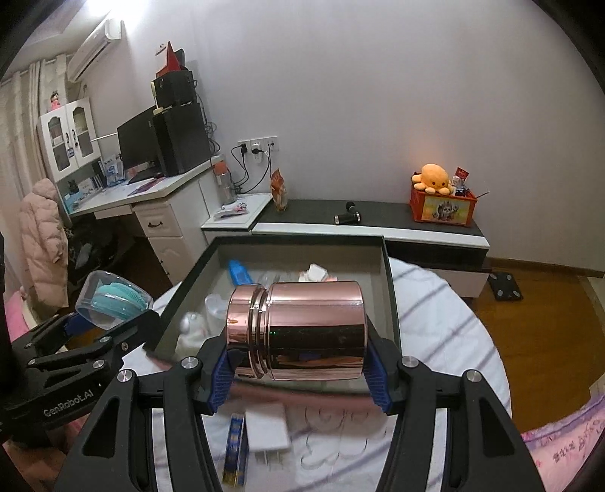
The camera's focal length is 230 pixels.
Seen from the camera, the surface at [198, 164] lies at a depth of 113.2cm.
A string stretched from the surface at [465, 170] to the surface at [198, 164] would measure 147.0cm.
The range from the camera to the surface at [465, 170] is 95.7cm.
